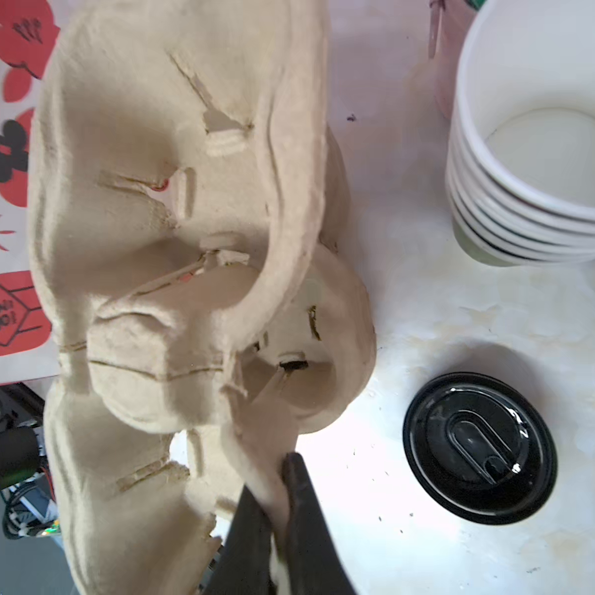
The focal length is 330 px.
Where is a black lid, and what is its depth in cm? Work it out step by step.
Position in the image: (477, 439)
Endpoints: (431, 497), (527, 401)
Apparent size = sqrt((527 - 431)^2 + (497 - 401)^2) = 136 px
True size ≈ 8.9 cm
Distance from the camera = focal length * true size / apparent size = 330 * 8.9 / 136 = 21.6 cm
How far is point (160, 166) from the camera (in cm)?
13.9
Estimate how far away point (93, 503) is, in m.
0.112
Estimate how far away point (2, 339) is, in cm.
18.8
